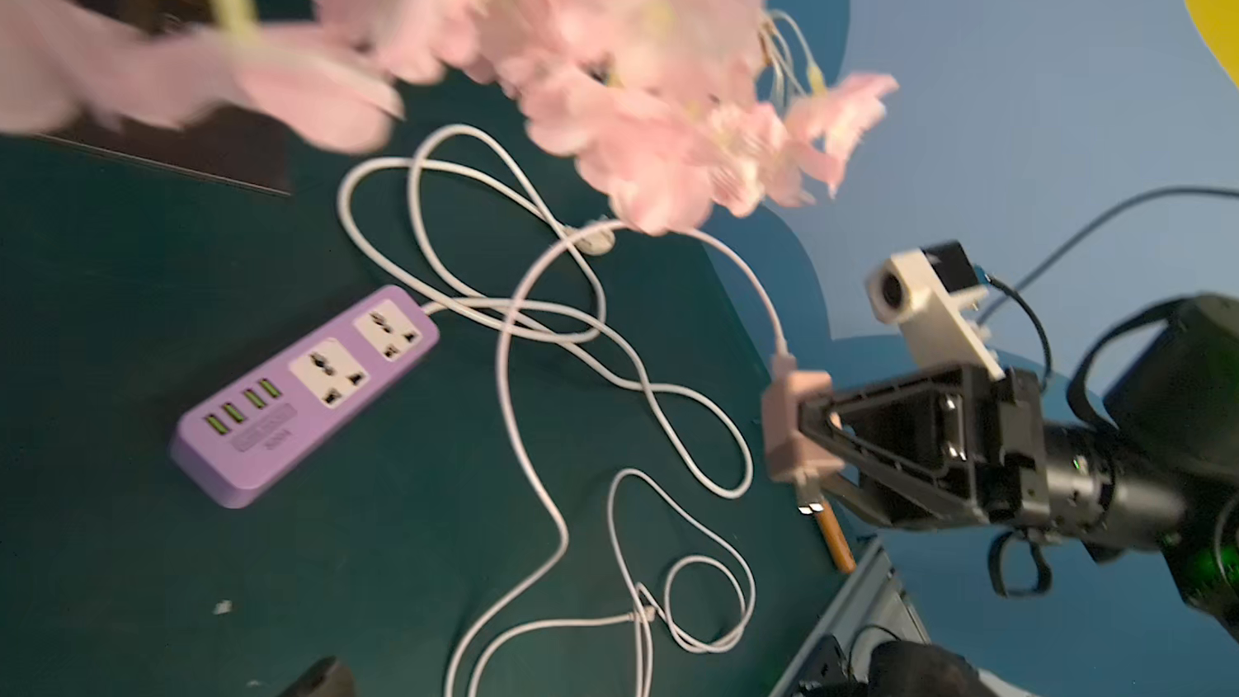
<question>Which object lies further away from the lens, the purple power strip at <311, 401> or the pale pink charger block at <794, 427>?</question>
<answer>The purple power strip is further.</answer>
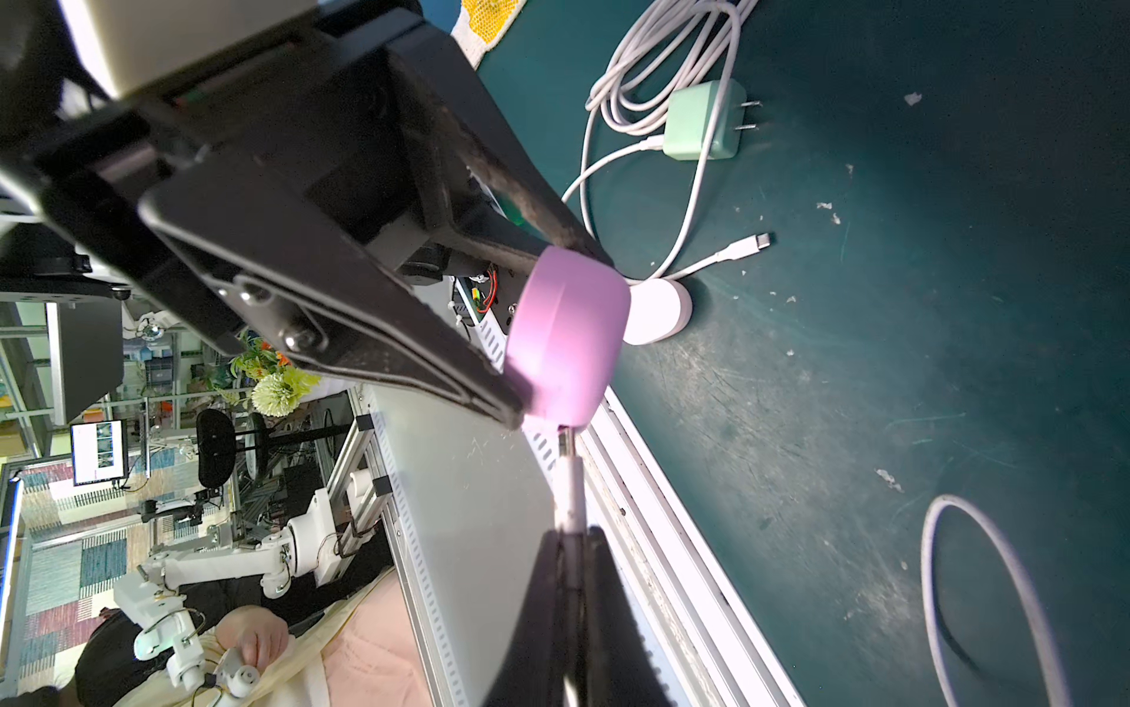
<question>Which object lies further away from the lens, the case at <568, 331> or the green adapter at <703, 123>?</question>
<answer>The green adapter is further.</answer>
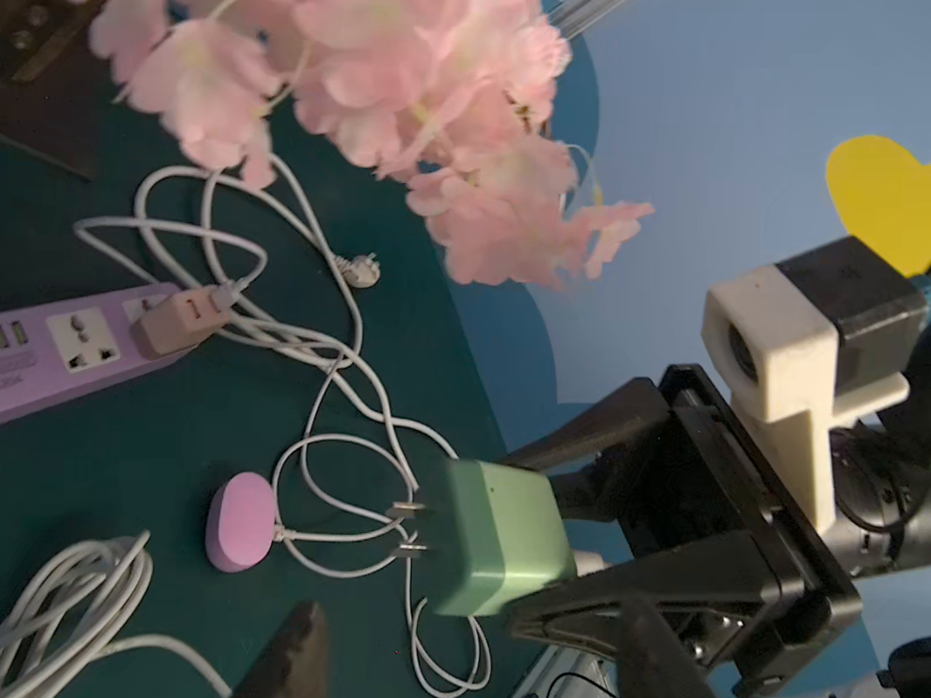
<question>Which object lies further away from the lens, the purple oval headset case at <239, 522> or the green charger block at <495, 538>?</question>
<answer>The purple oval headset case is further.</answer>
